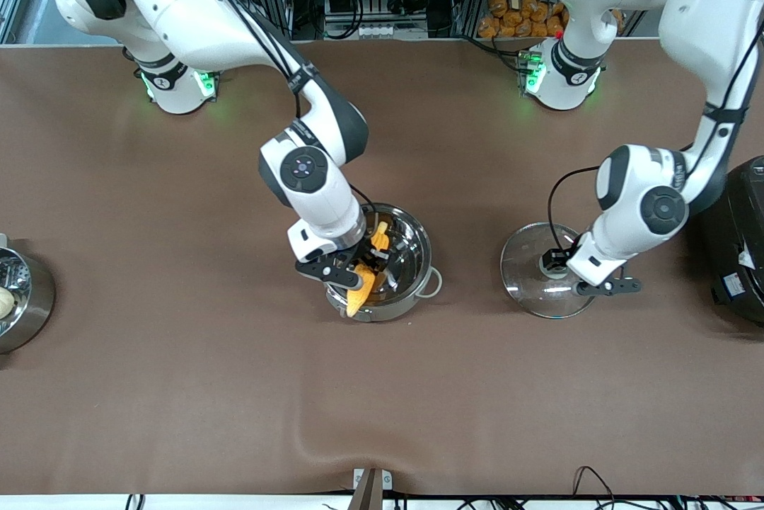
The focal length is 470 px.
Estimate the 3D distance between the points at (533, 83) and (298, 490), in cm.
115.6
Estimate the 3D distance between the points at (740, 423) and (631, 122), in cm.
75.7
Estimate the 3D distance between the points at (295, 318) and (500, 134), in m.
0.715
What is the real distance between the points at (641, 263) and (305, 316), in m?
0.799
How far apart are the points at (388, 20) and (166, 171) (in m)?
1.429
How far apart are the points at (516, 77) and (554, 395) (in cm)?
85.2
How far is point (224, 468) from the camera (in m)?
0.971
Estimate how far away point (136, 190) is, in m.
1.203
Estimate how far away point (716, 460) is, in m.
0.952
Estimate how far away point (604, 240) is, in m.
0.768
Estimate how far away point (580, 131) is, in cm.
123.1
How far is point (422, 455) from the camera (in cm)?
96.4
